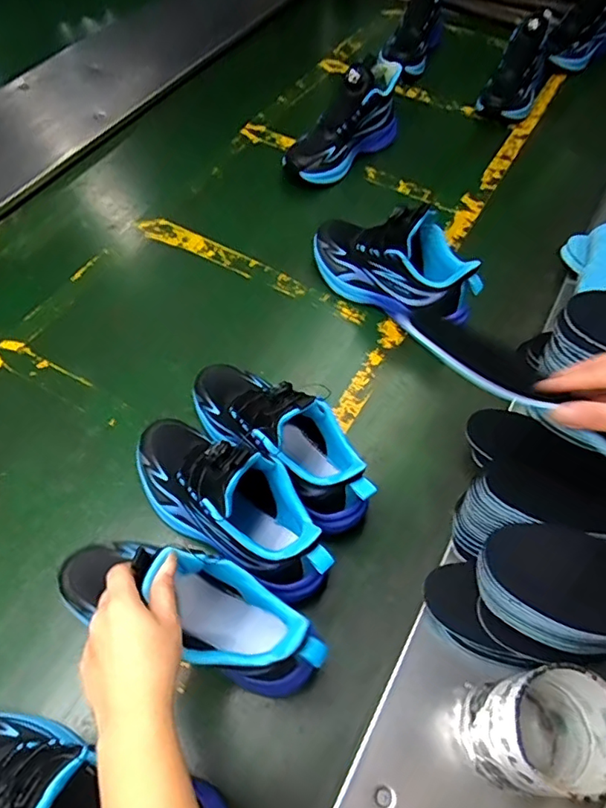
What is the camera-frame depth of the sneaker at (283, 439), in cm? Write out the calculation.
Edges: (199, 371), (366, 514)
Actual size across the view: about 23.2 cm
Size in pixels = sqrt((366 - 199)^2 + (514 - 371)^2) = 220 px
Focal length: about 540 px
Depth = focal length * actual size / size in pixels = 540 * 23.2 / 220 = 56.9 cm
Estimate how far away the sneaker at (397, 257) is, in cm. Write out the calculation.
Edges: (312, 252), (481, 264)
Actual size across the view: about 22.2 cm
Size in pixels = sqrt((481 - 312)^2 + (264 - 252)^2) = 169 px
Depth = focal length * actual size / size in pixels = 540 * 22.2 / 169 = 70.9 cm
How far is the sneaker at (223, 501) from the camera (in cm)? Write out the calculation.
Edges: (138, 440), (333, 564)
Actual size across the view: about 22.4 cm
Size in pixels = sqrt((333 - 138)^2 + (564 - 440)^2) = 231 px
Depth = focal length * actual size / size in pixels = 540 * 22.4 / 231 = 52.4 cm
